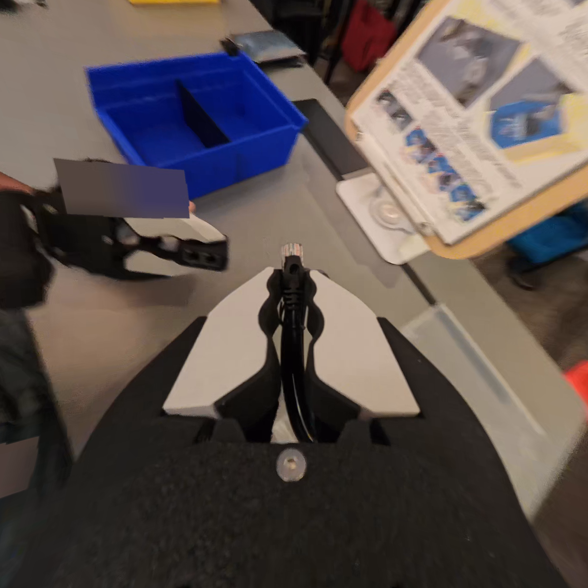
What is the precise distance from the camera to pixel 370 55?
2.02 metres

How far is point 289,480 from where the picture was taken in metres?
0.05

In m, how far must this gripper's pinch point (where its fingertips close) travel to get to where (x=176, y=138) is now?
0.52

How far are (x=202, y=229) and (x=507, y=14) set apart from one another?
0.46 m

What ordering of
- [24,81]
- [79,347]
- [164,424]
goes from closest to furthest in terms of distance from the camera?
[164,424]
[79,347]
[24,81]

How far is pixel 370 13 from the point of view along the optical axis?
78.72 inches

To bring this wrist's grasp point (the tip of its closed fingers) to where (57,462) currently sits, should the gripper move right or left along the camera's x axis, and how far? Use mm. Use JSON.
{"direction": "left", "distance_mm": 316}

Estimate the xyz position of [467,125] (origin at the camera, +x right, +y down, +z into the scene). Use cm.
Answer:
(24.2, -23.5, 34.4)

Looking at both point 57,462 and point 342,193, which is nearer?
point 57,462

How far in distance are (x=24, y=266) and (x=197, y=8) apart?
3.309ft

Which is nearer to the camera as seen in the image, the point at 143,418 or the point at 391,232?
the point at 143,418

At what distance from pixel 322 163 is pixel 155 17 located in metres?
0.63

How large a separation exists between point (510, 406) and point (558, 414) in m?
0.24

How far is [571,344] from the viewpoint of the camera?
4.916ft

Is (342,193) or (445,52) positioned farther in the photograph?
(342,193)

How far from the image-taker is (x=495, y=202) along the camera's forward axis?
1.107 ft

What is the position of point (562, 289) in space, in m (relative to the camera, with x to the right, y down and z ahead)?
(1.820, -0.032, 1.672)

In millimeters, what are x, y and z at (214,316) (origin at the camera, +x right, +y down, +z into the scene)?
(-30, 9, 93)

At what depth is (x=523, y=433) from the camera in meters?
0.35

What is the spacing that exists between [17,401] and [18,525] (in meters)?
0.14

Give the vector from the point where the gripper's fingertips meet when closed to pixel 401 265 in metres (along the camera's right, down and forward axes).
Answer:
(0.224, -0.049, 0.371)

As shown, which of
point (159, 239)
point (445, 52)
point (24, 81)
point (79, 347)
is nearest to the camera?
point (159, 239)

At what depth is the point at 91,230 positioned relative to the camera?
0.22 meters

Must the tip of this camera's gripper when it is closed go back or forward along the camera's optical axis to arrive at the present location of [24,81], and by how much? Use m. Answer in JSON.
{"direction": "forward", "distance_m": 0.320}

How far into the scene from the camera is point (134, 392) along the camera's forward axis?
0.07m

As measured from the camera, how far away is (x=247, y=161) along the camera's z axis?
449mm

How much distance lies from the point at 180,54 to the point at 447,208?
745 mm
